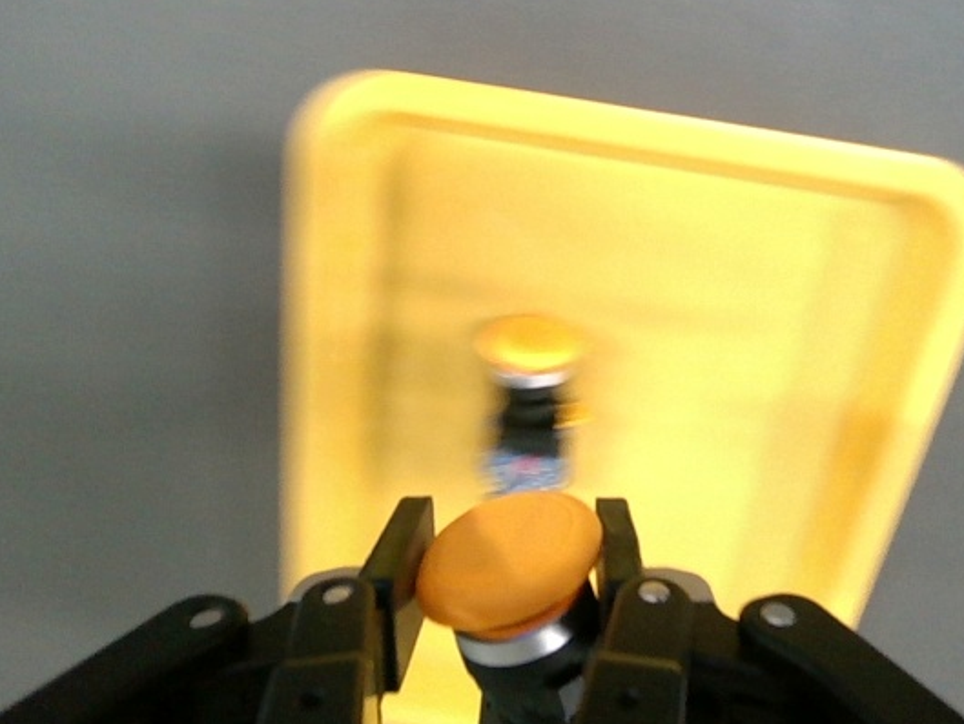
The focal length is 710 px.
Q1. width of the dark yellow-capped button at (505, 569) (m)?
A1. 0.038 metres

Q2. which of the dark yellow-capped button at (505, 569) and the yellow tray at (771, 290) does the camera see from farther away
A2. The yellow tray

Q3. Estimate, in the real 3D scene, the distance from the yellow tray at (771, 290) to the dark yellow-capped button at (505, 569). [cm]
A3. 20.6 centimetres

